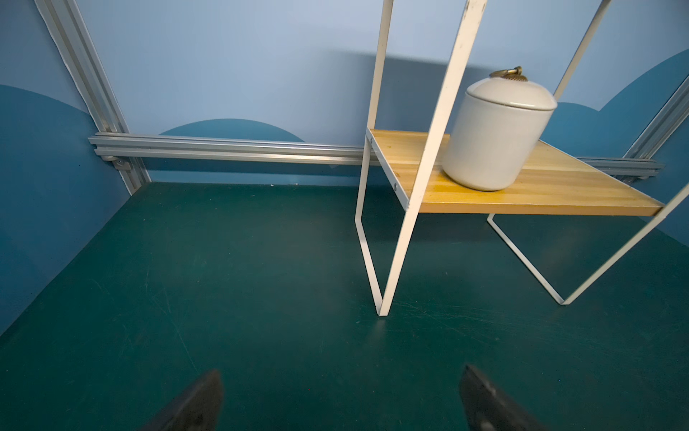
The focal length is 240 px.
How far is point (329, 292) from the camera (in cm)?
33.1
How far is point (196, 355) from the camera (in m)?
0.26
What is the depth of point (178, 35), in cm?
38.5
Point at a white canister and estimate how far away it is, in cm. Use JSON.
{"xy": [508, 106], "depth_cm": 19.5}
